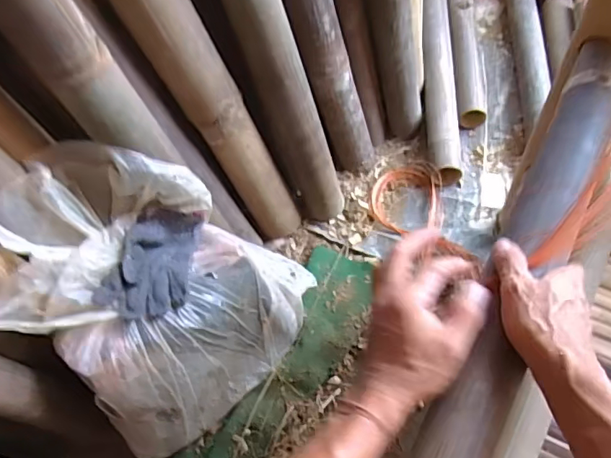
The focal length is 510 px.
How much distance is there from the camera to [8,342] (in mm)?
675

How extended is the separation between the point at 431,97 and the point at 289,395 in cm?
64.6

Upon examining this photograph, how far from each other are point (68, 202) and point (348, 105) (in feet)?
1.57

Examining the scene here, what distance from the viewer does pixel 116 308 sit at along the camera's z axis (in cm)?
66.8

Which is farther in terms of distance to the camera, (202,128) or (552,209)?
(202,128)

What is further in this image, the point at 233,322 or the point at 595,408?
the point at 233,322

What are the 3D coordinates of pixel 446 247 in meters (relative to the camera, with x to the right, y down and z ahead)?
(0.258, 0.037, 0.907)

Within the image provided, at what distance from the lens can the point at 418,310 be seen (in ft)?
1.22

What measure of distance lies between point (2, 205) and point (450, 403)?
20.84 inches

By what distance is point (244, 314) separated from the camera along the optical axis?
2.380 feet

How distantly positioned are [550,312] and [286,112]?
21.06 inches

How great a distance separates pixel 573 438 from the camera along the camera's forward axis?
30.4 cm

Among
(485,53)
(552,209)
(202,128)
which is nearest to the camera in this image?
(552,209)

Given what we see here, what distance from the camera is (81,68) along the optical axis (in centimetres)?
57.1

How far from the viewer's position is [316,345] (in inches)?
32.68

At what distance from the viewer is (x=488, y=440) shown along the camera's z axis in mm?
354

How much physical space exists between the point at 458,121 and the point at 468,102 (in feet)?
0.17

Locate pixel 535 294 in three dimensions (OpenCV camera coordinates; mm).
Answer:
(172, 50, 362)

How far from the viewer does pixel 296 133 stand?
0.82 meters

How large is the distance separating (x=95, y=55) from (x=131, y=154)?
0.12m

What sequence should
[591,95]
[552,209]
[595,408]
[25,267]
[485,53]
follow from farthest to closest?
[485,53] > [25,267] > [591,95] > [552,209] > [595,408]

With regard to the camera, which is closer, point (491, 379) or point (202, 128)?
point (491, 379)

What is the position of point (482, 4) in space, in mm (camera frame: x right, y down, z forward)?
(414, -509, 1216)
